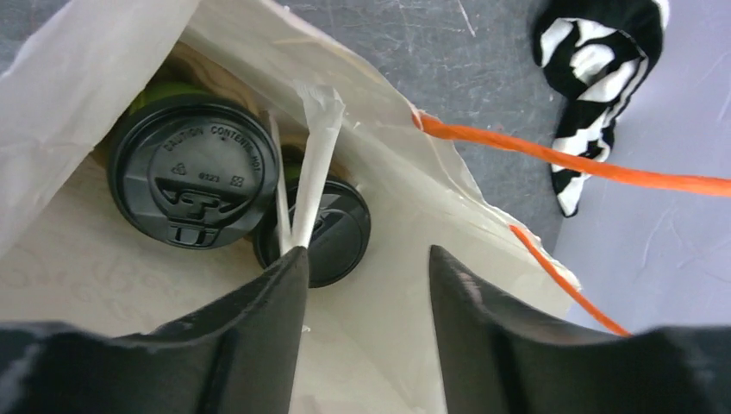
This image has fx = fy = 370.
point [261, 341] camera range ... 0.086 metres
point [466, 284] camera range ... 0.102 metres
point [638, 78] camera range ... 0.528 metres
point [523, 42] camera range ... 0.509 metres
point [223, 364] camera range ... 0.065 metres
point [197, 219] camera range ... 0.205 metres
